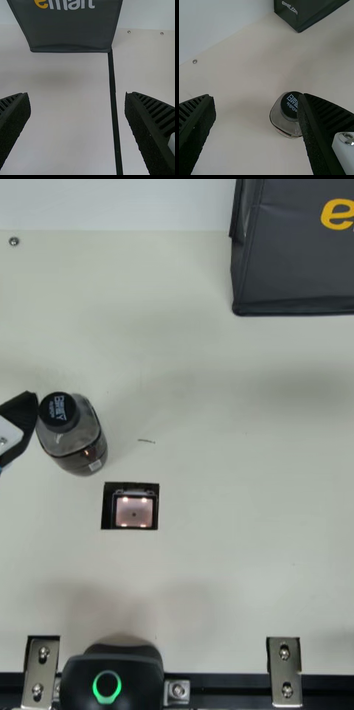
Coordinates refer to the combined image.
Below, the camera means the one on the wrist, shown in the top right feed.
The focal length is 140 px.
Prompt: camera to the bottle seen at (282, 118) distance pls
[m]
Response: ~0.196m

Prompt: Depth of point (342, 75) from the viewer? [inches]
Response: ~14.8in

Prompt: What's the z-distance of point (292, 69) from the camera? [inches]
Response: ~15.6in

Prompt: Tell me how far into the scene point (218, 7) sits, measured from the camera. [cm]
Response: ~37.8cm

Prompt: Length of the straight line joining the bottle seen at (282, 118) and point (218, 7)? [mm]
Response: ~350mm

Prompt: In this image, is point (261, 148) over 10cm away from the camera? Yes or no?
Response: yes

